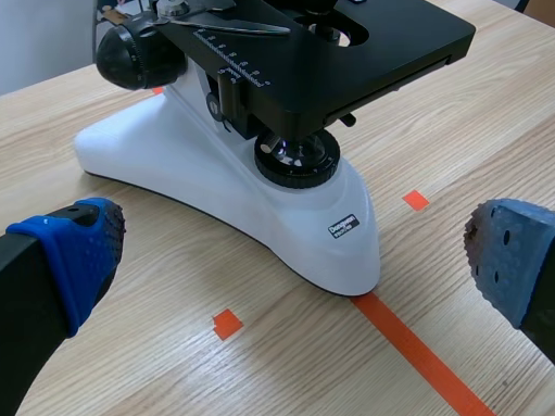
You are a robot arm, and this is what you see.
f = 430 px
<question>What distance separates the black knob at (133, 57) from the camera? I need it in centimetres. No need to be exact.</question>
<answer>31</answer>
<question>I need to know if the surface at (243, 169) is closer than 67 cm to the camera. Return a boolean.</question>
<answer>true</answer>
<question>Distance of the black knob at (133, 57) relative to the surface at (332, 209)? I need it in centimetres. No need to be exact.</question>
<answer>18</answer>
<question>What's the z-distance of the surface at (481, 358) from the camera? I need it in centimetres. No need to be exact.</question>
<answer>32</answer>
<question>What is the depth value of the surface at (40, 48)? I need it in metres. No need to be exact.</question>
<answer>1.29</answer>
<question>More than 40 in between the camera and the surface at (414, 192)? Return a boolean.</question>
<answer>false</answer>
